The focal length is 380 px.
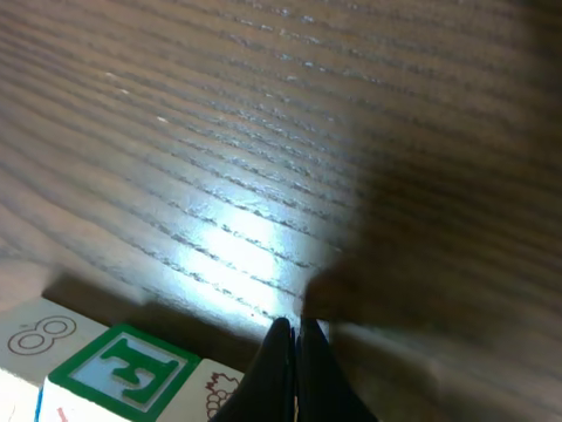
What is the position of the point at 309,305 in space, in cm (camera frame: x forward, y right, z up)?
(10.4, 0.8, -2.6)

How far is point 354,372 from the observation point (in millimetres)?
104

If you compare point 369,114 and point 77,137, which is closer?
point 369,114

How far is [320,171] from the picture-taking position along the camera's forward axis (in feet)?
0.32

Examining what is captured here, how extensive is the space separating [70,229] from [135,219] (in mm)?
23

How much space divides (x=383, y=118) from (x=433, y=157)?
0.01m

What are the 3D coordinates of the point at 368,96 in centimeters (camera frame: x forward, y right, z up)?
(9.1, 2.1, 2.7)

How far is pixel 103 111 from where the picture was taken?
0.355ft

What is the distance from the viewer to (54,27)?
0.11 m

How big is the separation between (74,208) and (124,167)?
0.02m

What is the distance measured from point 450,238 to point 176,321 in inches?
3.19

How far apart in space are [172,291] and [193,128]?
1.90 inches

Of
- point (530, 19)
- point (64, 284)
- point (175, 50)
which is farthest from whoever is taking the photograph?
point (64, 284)

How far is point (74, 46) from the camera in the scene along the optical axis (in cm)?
10.7

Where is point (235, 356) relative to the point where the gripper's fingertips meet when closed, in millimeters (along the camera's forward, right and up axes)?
(18, -15, -9)

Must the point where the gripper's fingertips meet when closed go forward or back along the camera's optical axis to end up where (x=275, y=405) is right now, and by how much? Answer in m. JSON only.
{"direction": "back", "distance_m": 0.037}

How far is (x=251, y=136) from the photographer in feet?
0.33

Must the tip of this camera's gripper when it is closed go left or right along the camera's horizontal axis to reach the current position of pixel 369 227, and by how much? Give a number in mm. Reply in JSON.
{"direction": "right", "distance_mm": 21}

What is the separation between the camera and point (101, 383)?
96mm

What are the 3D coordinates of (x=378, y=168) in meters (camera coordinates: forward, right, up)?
(0.093, 0.024, 0.011)

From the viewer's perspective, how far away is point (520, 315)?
0.09m

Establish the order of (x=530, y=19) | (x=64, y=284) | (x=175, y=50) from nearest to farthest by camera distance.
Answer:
(x=530, y=19) → (x=175, y=50) → (x=64, y=284)

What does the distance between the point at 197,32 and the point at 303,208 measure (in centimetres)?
5.3

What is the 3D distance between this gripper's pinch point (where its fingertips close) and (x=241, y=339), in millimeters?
21

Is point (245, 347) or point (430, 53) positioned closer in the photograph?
point (430, 53)

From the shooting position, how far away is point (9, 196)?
12.2 centimetres

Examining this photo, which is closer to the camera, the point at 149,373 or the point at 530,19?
the point at 530,19
